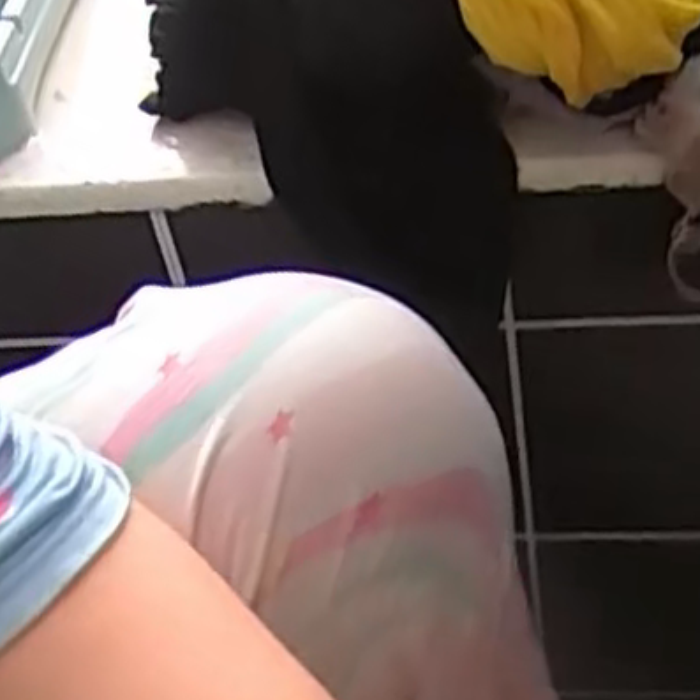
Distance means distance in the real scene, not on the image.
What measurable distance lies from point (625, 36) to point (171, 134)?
21.9cm

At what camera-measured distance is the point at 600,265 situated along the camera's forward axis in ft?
1.683

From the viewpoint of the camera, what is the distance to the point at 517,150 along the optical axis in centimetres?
48.9

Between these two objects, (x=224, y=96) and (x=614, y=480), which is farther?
(x=614, y=480)

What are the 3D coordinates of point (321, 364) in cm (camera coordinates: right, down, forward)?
(-0.9, 0.4, 39.0)

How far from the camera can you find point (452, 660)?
0.428m

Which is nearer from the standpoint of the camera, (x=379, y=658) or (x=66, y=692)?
(x=66, y=692)

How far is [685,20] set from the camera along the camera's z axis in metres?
0.436

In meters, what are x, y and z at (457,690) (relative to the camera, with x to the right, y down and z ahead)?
(0.039, 0.124, 0.439)

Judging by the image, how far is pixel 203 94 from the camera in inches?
21.18

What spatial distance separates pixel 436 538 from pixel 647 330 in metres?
0.179

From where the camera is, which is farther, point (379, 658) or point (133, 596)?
point (379, 658)

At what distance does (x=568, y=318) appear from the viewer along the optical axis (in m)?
0.537

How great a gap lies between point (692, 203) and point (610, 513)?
0.647ft

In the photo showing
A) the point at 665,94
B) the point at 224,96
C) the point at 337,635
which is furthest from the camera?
the point at 224,96

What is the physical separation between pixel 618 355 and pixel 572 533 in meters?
0.128

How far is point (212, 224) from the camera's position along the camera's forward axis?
0.516 metres

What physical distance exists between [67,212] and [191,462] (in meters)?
0.192

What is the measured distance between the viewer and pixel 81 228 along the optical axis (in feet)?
1.737

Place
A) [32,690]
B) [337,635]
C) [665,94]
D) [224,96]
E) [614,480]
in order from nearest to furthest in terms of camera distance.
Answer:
1. [32,690]
2. [337,635]
3. [665,94]
4. [224,96]
5. [614,480]

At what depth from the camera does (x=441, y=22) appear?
0.463 meters

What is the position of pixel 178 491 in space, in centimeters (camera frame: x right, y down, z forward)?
(-5.2, 4.3, 37.6)

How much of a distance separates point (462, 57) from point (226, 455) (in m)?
0.199
